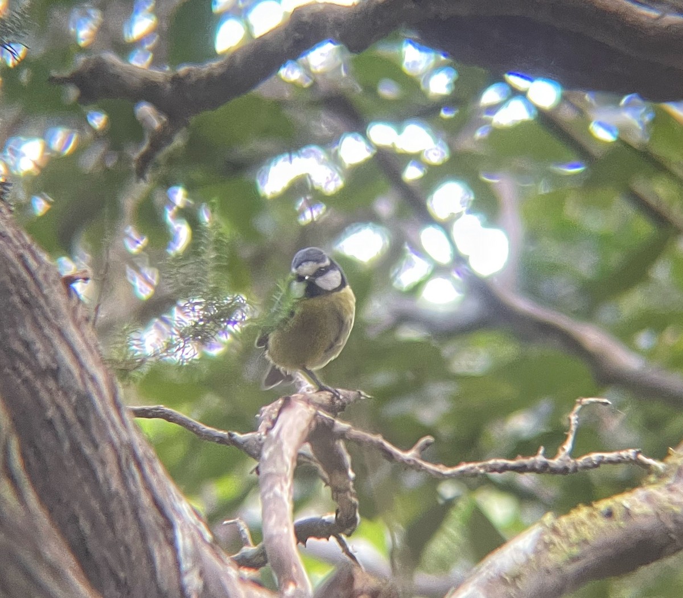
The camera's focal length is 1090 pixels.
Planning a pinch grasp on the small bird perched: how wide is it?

~5.4 cm

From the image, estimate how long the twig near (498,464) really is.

~19.1 cm

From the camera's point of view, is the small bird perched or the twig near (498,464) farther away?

the small bird perched

